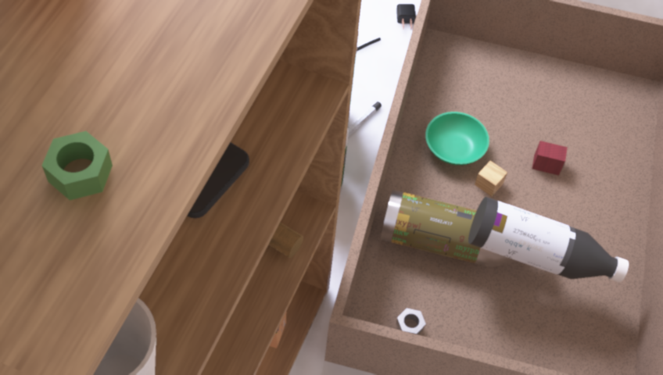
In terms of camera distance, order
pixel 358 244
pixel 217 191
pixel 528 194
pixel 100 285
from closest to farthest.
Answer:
pixel 100 285, pixel 217 191, pixel 358 244, pixel 528 194

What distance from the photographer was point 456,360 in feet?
3.51

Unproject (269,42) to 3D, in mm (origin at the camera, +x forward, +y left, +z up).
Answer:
(589, 40, 92)

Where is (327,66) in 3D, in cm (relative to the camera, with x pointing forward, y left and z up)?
(84.0, 0.3, 11.0)

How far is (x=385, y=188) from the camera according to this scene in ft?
4.31

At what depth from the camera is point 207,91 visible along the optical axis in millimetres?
566

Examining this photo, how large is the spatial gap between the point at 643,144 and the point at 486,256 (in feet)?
1.14

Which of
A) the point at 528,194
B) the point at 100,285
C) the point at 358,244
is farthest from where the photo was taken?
the point at 528,194

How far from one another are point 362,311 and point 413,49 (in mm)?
375

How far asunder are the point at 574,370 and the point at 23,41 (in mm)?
849

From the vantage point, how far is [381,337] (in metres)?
1.07

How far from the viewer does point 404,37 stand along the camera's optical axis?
4.823 feet

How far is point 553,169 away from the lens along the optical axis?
133.1cm

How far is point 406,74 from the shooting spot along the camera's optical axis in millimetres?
1275

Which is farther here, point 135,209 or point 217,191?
point 217,191

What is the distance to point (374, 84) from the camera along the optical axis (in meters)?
1.42

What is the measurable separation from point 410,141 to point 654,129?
373 mm

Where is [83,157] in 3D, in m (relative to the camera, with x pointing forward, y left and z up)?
(0.534, 0.143, 0.017)

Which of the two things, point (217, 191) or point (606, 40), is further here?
point (606, 40)

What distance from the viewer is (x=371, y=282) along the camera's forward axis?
1.23 meters

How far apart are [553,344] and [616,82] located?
0.47 metres

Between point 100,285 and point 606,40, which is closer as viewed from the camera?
point 100,285

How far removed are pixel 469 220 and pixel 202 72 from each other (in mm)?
698
